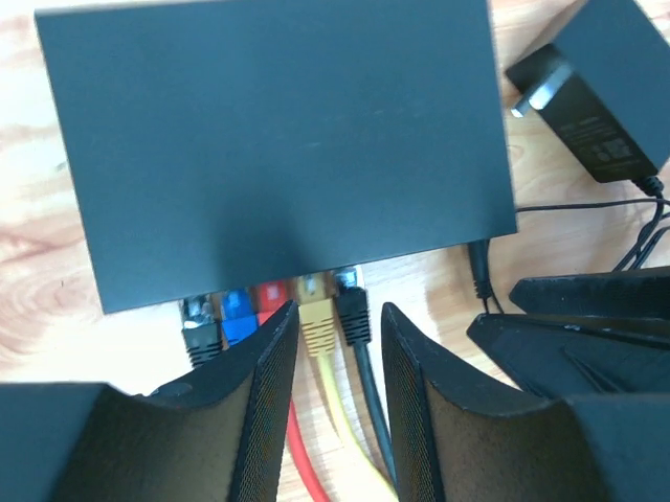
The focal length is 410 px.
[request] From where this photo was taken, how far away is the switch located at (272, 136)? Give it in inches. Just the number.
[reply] 5.6
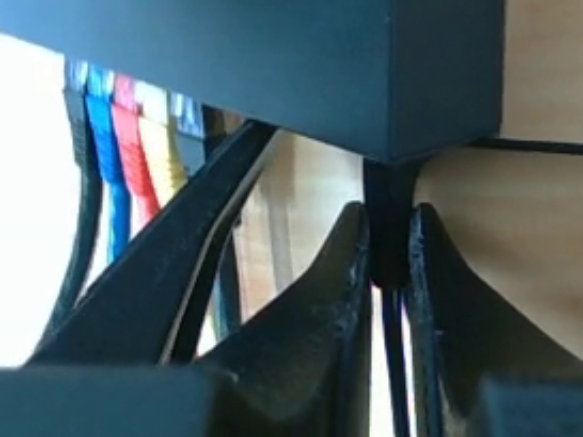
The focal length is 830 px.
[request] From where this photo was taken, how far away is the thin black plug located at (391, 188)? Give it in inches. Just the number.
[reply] 5.3
